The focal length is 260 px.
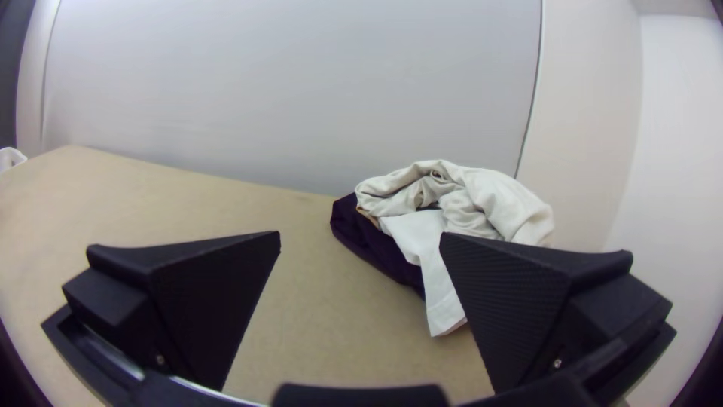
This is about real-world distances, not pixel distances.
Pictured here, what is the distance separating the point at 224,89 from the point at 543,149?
36.76 inches

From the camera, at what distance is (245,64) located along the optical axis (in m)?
0.518

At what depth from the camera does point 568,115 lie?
672 mm

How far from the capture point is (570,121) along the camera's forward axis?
0.680 meters

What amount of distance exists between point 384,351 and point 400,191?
0.195m

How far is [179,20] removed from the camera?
0.448m

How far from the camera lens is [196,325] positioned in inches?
1.91

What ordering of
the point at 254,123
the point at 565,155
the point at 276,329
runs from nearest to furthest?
the point at 276,329
the point at 254,123
the point at 565,155

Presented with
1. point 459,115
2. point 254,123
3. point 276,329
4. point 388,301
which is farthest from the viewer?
point 459,115

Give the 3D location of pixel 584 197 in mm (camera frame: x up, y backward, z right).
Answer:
(-107, -800, 950)

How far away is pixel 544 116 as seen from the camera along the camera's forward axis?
65.5 cm

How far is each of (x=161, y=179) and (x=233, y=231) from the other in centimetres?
27.1

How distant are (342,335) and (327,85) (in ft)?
1.635

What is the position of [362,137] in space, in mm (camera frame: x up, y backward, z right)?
(82, -604, 1)

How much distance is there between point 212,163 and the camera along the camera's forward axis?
564mm

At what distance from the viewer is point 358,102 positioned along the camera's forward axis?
581 mm

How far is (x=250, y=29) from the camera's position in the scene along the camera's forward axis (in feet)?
1.623

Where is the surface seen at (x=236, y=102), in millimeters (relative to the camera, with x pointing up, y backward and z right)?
(163, -538, -292)

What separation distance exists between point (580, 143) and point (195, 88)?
1.251m

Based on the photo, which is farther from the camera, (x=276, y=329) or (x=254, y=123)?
(x=254, y=123)

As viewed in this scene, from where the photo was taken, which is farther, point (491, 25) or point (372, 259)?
point (491, 25)

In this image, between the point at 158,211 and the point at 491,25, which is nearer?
the point at 158,211

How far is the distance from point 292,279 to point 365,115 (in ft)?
1.356
